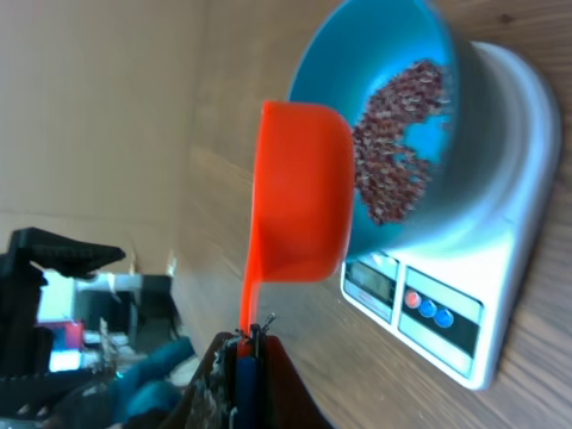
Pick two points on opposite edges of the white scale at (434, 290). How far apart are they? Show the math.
Actual span ≈ 19.1 cm
Edge pixels: (406, 342), (551, 94)
Apparent span = √((551 − 406)² + (342 − 94)²) = 287 px
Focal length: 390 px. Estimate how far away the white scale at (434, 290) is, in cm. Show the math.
Distance = focal length × actual span ÷ apparent span = 390 × 19.1 ÷ 287 = 26.0 cm
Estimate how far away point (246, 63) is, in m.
0.69
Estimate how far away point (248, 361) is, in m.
0.08
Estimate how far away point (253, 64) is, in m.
0.66
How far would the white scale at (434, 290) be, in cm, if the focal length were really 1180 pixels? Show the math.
Distance = focal length × actual span ÷ apparent span = 1180 × 19.1 ÷ 287 = 78.5 cm
